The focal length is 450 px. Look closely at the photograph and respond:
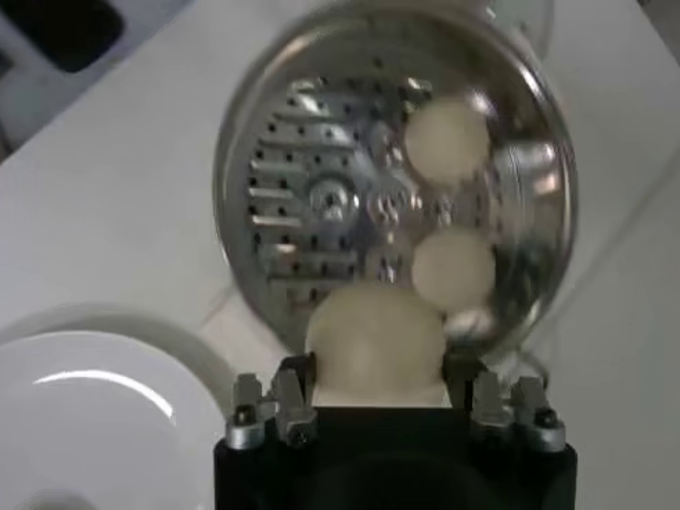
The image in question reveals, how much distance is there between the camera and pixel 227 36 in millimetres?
517

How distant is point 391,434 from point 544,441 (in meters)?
0.049

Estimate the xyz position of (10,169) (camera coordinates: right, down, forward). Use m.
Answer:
(-0.334, -0.086, 0.470)

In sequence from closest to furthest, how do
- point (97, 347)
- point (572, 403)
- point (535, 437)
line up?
point (535, 437)
point (97, 347)
point (572, 403)

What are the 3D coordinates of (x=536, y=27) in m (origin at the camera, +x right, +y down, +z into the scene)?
(0.266, -0.308, 0.600)

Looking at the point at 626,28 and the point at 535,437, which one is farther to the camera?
the point at 626,28

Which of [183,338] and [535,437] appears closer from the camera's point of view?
[535,437]

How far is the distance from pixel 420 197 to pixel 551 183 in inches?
4.41

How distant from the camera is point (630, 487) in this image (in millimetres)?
626

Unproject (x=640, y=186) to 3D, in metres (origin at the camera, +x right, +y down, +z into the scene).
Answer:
(0.445, -0.101, 0.648)

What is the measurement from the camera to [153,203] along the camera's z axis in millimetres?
499

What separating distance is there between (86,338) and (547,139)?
481 mm

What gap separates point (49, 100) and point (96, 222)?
66.3 cm

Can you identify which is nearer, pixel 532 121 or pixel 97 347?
pixel 532 121

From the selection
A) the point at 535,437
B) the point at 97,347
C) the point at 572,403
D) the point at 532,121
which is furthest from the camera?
the point at 572,403

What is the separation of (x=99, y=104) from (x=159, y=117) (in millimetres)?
61

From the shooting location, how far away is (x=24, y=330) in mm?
474

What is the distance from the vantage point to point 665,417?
2.063 ft

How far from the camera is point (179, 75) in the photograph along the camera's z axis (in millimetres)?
507

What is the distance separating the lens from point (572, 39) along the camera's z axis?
0.614 m

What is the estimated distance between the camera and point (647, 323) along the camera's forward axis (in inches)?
23.84

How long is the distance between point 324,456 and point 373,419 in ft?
0.082

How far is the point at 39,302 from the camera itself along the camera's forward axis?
476 mm
